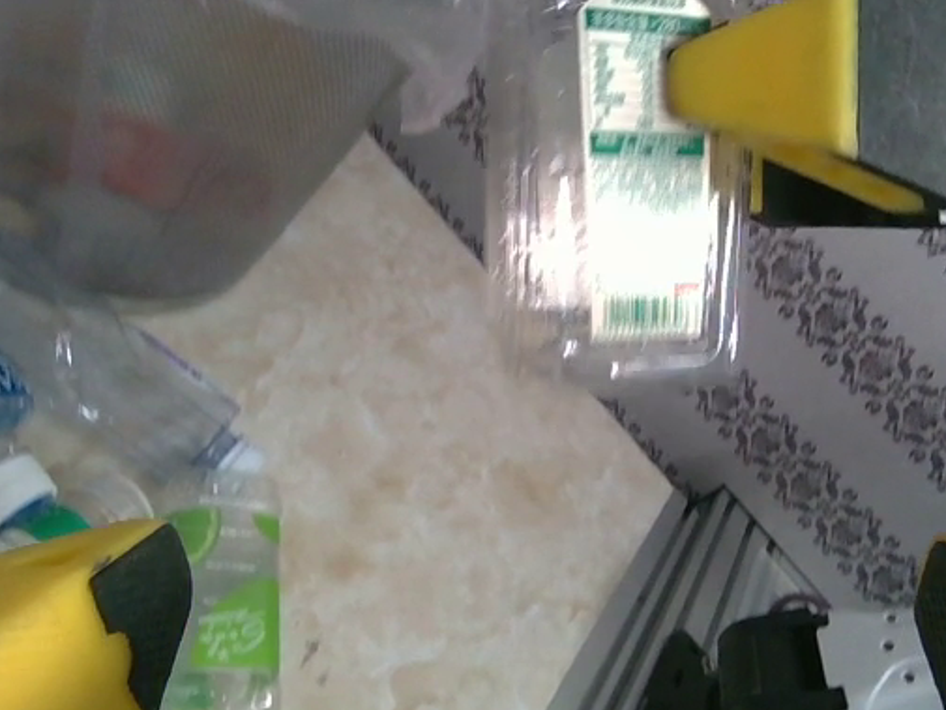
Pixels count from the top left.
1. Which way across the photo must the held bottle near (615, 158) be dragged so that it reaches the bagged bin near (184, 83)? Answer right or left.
left
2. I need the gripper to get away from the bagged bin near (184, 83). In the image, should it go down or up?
down
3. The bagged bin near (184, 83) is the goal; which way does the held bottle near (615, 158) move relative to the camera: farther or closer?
farther
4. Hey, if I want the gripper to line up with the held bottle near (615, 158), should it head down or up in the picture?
up
